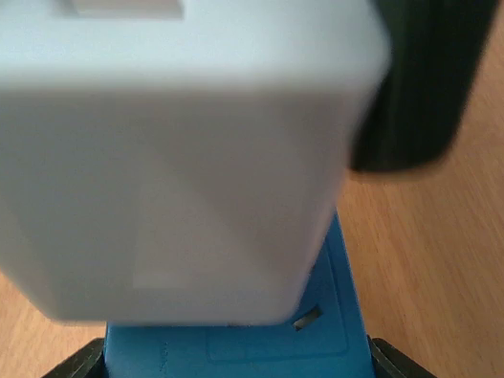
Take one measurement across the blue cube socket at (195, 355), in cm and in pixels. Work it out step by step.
Real size ≈ 5.8 cm
Edge pixels: (104, 376), (361, 319)
Apparent size = √((361 − 104)² + (376 − 319)²) = 263 px
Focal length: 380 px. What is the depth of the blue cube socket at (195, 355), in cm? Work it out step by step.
Depth = focal length × real size / apparent size = 380 × 5.8 / 263 = 8.4 cm
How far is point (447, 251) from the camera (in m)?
0.196
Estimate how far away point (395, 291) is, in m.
0.184
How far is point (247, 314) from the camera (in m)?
0.075
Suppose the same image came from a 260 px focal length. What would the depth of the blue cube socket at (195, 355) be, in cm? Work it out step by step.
Depth = focal length × real size / apparent size = 260 × 5.8 / 263 = 5.7 cm
